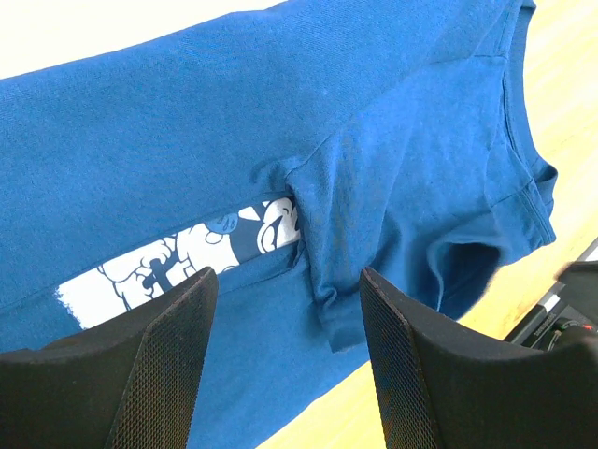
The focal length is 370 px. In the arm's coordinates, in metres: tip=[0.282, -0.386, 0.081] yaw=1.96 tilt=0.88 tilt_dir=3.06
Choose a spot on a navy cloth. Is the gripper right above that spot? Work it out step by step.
Navy cloth: pixel (377, 112)
Spot straight below the gripper: (238, 252)
Error right in the image ≈ 0.077 m
Error up in the image ≈ 0.078 m
Image right, in the arm's axes = (cos(yaw), sin(yaw)) = (cos(1.96), sin(1.96)) = (-0.379, 0.925)
Image up, in the arm's axes = (-sin(yaw), cos(yaw)) = (-0.925, -0.379)
Move = error right × image right + error up × image up = 0.077 × (-0.379, 0.925) + 0.078 × (-0.925, -0.379) = (-0.101, 0.042) m
Target = tip + move = (0.282, -0.386) + (-0.101, 0.042) = (0.181, -0.344) m
Distance to move = √((-0.101)² + 0.042²) = 0.109 m
Lined up (within 0.02 m)? 0.109 ≥ 0.02, so no
